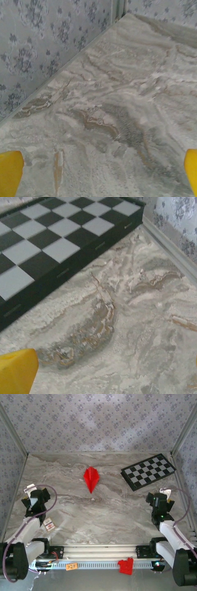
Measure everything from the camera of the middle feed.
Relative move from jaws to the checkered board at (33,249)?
12.2 centimetres to the left; 3.2 centimetres up; 17.3 centimetres forward
